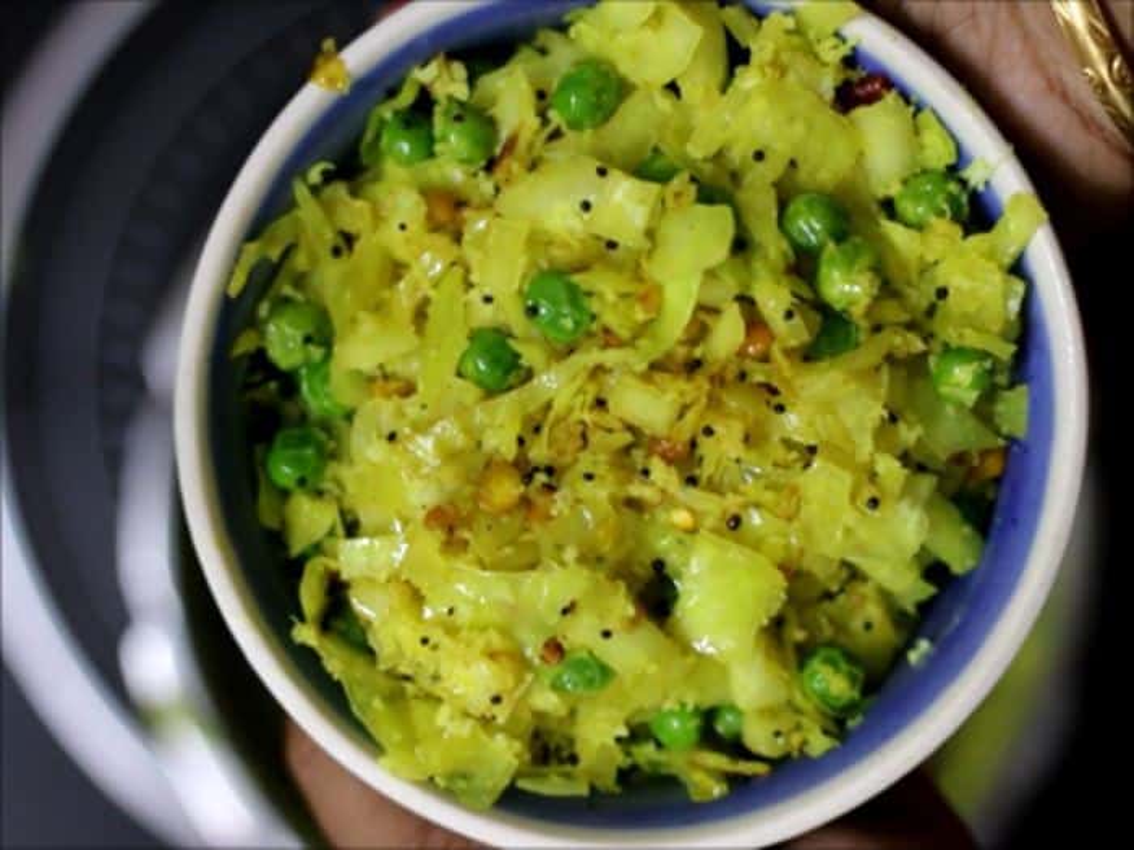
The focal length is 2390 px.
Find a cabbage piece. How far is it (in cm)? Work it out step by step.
Pixel: (443, 651)
Edge pixels: (350, 593), (515, 698)
Apparent size = √((515 - 350)² + (698 - 593)²) = 196 px
True size ≈ 2.3 cm
Depth = focal length × true size / apparent size = 2390 × 2.3 / 196 = 28.0 cm
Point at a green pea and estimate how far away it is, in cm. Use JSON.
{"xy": [848, 276], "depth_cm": 27.7}
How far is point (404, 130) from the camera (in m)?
0.286
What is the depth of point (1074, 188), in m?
0.309
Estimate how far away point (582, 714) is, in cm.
29.2
